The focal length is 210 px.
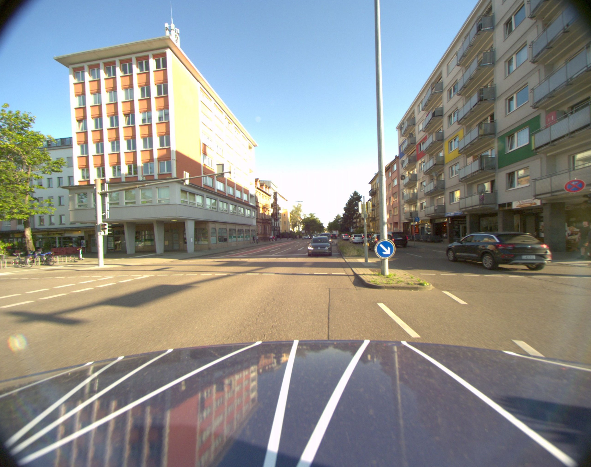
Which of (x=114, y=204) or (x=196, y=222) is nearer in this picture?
(x=114, y=204)

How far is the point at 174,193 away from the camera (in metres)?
22.2

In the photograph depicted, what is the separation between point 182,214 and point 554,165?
30.3m

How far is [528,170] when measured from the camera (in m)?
14.2

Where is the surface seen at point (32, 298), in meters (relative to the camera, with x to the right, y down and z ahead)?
(-8.37, 2.08, 6.67)

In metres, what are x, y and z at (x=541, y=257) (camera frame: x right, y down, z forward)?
(8.53, 0.84, 7.24)

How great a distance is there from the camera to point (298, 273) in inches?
371

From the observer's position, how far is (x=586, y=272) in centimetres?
847

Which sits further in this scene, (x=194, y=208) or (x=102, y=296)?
(x=194, y=208)

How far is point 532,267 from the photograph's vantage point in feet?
24.0

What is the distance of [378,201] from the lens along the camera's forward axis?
55.6 m

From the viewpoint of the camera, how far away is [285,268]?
10.8 metres

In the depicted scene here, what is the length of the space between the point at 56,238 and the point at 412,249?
150 feet

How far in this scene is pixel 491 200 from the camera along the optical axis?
16.8 m

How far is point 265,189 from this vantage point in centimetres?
5732

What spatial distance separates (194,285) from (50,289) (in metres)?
5.66

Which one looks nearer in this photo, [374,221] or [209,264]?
[209,264]

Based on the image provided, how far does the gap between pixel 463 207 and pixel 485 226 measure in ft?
20.8

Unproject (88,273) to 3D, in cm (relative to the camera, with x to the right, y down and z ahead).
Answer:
(-1241, 240, 1255)

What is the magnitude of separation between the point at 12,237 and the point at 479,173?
64029 millimetres

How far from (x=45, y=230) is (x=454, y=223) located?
58.5 m

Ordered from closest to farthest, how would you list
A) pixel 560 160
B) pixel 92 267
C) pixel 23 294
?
pixel 23 294, pixel 560 160, pixel 92 267

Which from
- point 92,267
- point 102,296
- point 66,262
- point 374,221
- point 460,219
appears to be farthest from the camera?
point 374,221
